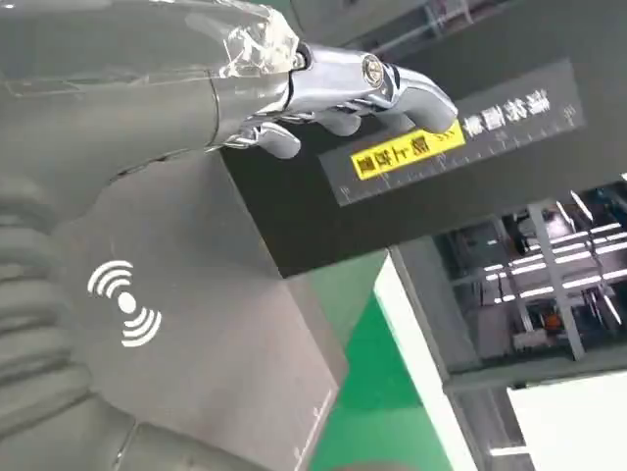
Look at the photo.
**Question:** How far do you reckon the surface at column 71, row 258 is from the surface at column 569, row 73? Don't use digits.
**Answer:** Thirty-two centimetres

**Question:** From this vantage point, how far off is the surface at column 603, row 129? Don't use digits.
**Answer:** Twenty-six centimetres

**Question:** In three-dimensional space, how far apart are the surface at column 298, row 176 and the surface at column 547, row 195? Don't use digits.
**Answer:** Nineteen centimetres

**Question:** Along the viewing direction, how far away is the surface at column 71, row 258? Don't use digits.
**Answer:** Twenty-three centimetres

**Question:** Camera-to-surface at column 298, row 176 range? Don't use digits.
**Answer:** Thirty-five centimetres

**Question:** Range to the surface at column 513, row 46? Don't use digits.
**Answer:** Twenty-six centimetres

